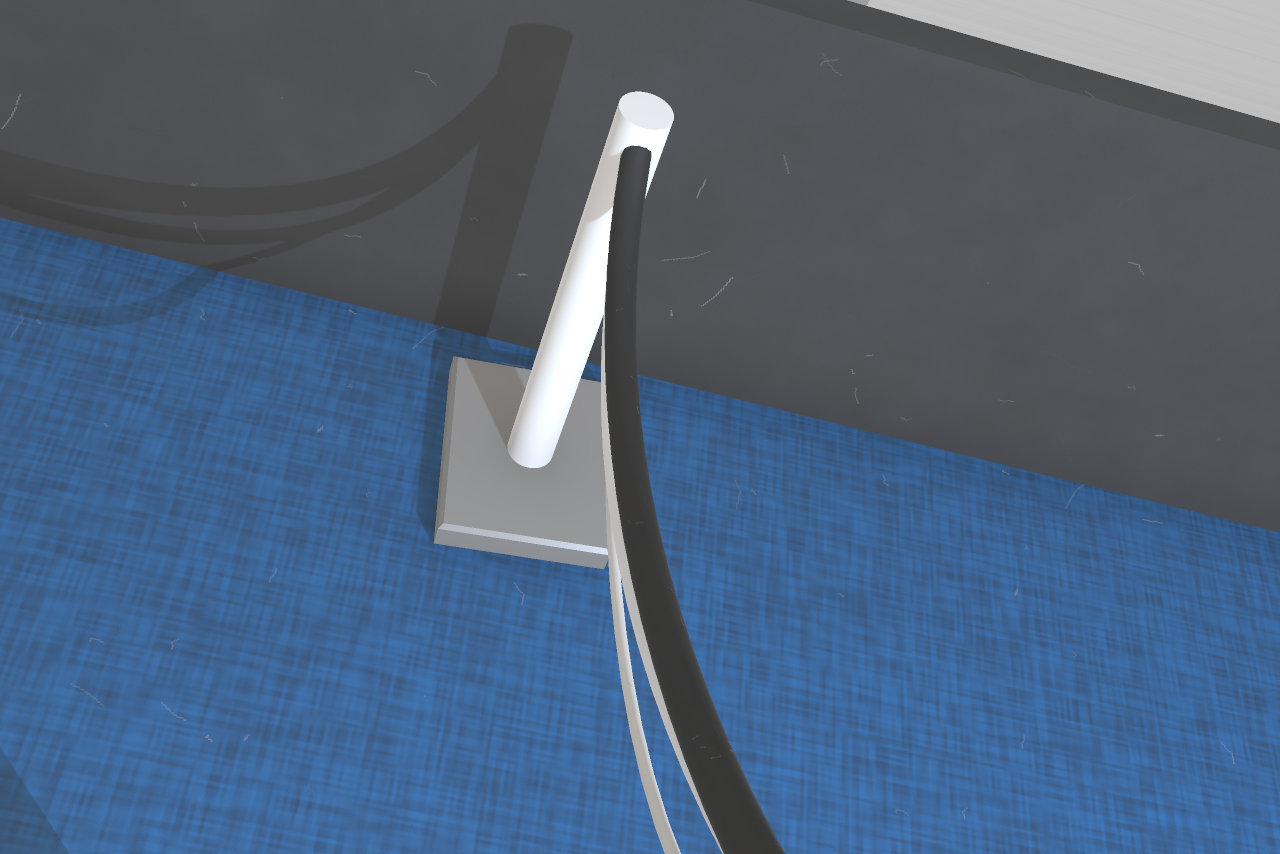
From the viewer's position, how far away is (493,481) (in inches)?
29.91

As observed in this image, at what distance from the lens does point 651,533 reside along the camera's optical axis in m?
0.504

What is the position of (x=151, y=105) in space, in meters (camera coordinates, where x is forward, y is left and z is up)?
(0.744, 0.216, 0.142)

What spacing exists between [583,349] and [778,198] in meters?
0.118

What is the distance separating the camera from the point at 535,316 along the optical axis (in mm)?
822

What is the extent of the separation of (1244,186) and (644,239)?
26.5 centimetres

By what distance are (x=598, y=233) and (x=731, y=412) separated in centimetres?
20.8

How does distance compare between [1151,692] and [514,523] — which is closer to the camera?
[514,523]

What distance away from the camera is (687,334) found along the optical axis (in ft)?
2.700

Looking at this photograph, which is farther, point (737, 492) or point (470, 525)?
point (737, 492)

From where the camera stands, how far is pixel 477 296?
2.675 feet

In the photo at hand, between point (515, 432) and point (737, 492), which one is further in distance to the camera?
point (737, 492)

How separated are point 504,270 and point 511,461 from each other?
0.096 m

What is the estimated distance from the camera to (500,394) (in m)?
0.794

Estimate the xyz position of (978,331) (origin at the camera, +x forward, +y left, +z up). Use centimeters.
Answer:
(80.6, -16.2, 4.6)

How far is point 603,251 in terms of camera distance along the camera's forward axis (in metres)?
0.668

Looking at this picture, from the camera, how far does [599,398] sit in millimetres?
809

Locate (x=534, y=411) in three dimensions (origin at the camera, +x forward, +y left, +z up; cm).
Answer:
(74.3, 4.7, 0.7)

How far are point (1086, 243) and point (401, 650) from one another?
35.3 centimetres

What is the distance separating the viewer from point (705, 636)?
755 mm

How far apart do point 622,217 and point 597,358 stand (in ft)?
0.727
